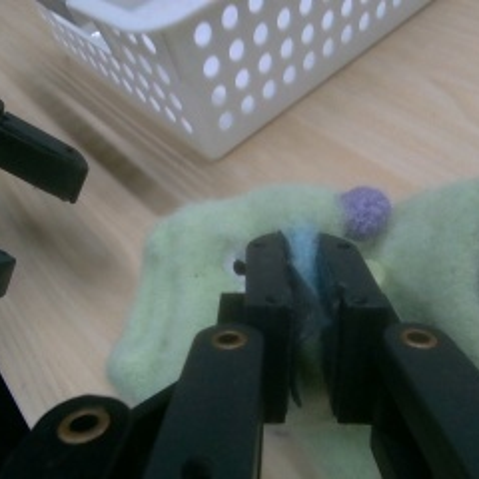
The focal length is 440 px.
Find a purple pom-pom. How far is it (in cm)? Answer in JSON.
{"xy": [368, 206], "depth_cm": 15.0}
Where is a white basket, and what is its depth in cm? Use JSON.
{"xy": [212, 62], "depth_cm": 19.0}
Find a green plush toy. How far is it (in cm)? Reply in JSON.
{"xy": [436, 240], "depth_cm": 12.6}
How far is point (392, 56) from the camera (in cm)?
25.9
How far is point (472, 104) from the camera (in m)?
0.226
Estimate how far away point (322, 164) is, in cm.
22.1
